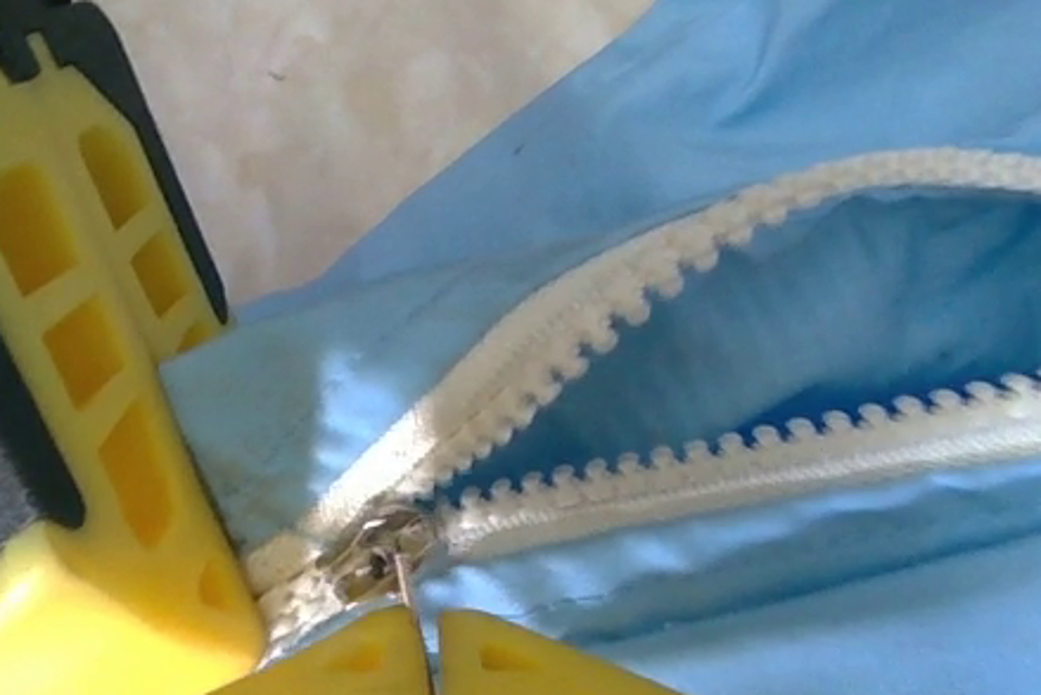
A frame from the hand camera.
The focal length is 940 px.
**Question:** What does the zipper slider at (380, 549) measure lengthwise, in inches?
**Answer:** 0.5 inches

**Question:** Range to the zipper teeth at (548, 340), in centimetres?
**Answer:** 10.1 centimetres

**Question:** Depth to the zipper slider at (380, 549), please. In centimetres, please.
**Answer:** 10.4 centimetres

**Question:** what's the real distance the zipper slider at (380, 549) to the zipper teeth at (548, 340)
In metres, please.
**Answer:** 0.030 metres

